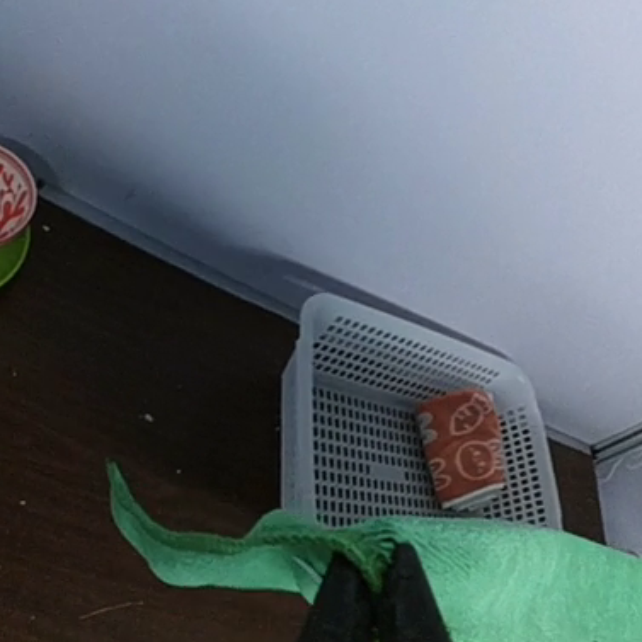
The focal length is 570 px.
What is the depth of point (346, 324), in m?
0.59
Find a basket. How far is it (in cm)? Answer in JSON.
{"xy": [363, 365], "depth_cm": 63.0}
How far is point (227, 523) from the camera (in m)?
0.47
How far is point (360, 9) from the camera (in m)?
0.42
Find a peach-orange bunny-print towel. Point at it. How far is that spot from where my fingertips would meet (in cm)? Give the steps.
Where the fingertips would meet: at (374, 570), depth ≈ 9.3 cm
Peach-orange bunny-print towel: at (458, 424), depth ≈ 65.1 cm
Forward = object depth - fingertip depth = 65.1 - 9.3 = 55.8 cm
Right of the fingertips ≈ 10.5 cm
Down from the fingertips ≈ 12.5 cm
Straight-line distance = √(forward² + right² + down²) = √(55.8² + 10.5² + 12.5²) = 58.1 cm
